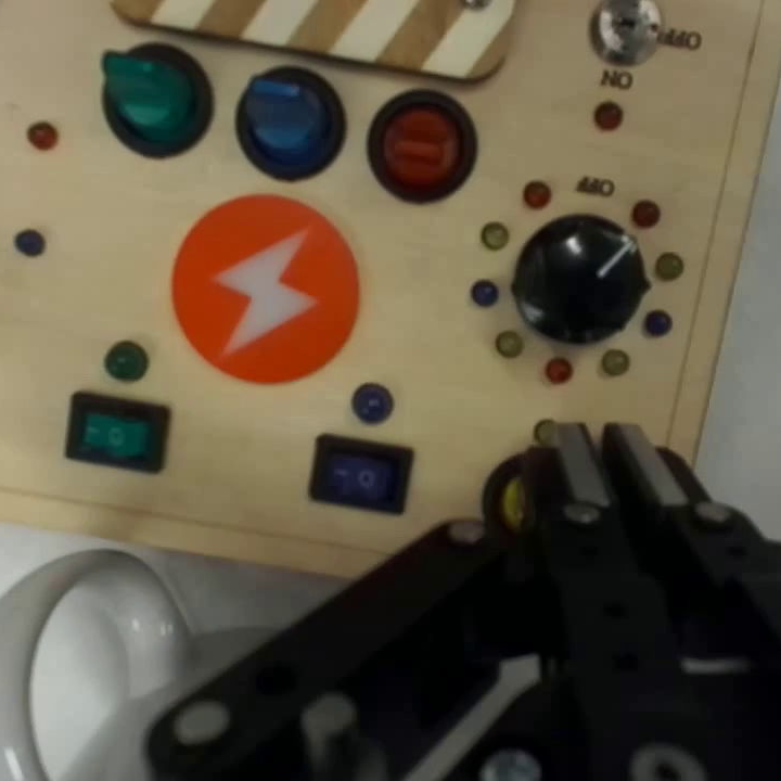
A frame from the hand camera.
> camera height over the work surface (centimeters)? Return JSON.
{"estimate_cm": 19.8}
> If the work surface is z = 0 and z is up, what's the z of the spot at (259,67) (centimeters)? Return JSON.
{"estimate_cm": 2.9}
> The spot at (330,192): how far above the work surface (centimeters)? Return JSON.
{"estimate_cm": 2.9}
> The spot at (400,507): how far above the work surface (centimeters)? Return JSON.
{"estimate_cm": 2.9}
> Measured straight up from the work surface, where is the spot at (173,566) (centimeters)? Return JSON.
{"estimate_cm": 0.0}
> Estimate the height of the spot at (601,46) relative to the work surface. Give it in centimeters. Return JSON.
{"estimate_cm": 2.9}
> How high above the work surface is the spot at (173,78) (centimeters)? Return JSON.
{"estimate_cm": 3.6}
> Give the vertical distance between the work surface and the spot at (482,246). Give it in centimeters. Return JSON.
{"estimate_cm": 2.9}
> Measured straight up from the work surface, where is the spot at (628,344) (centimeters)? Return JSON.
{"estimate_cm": 2.9}
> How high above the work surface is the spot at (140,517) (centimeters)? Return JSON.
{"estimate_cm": 2.8}
